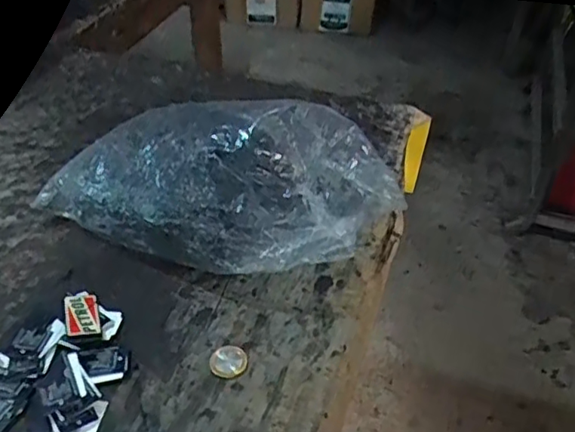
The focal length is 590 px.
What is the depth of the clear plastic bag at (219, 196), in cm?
54.9
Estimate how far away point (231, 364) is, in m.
0.47
